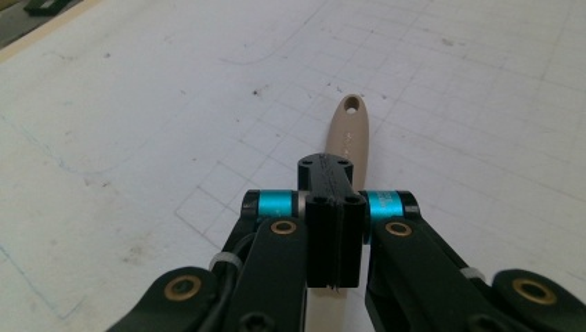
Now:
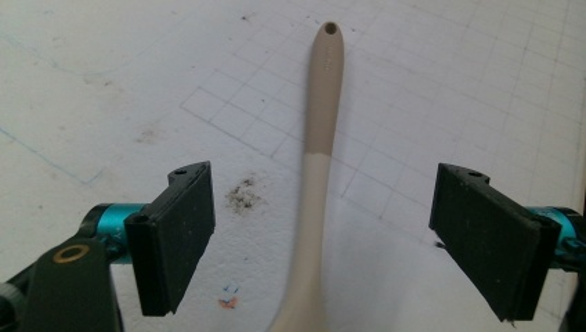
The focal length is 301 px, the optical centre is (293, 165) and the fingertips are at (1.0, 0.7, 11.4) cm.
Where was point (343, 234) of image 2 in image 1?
out of view
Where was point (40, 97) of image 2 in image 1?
[41, 203]
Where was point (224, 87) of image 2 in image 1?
[225, 186]
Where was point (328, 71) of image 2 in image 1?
[348, 161]
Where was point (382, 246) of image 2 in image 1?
out of view
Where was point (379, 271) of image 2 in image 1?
out of view
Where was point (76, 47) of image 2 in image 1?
[84, 142]
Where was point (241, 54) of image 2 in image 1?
[248, 140]
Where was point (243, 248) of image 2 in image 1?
out of view
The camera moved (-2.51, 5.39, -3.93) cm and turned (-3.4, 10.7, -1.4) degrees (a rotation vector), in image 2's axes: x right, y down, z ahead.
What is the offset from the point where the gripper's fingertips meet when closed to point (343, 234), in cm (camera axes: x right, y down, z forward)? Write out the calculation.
Match in image 1: out of view, so can't triangulate
Depth ≈ 16.0 cm
Right of the camera = (x − centre x) × depth / focal length = (343 − 293) × 16.0 / 301 = 2.7 cm
Down from the camera = (y − centre y) × depth / focal length = (234 − 165) × 16.0 / 301 = 3.7 cm
Offset = (right, down, depth) − fingertips = (2.7, 3.7, 16.0) − (1.0, 0.7, 11.4) = (1.7, 3.0, 4.6) cm
Would the fingertips close on that exact spot? no
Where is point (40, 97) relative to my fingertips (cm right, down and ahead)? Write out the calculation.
Match in image 1: (41, 203)
Lens distortion: small
With the camera's turn undone = (41, 203) rotated by (3.4, -10.7, 1.4) degrees = (-73, 183)
Disparity in x = -73 − 40 = -113 px
Pixels from centre = -73 − 293 = -366 px
Depth = (focal length × move right − pixels from centre × move ahead) / disparity = (301 × (-2.51) − (-366) × (-3.93)) / (-113) = (-755.51 − 1438.38) / (-113) = -2193.89 / (-113) = 19.4 cm
Right of the camera = (x − centre x) × depth / focal length = (40 − 293) × 19.4 / 301 = -16.3 cm
Down from the camera = (y − centre y) × depth / focal length = (97 − 165) × 19.4 / 301 = -4.4 cm
Offset = (right, down, depth) − fingertips = (-16.3, -4.4, 19.4) − (1.0, 0.7, 11.4) = (-17.3, -5.1, 8.0) cm
Would the fingertips close on that exact spot? no
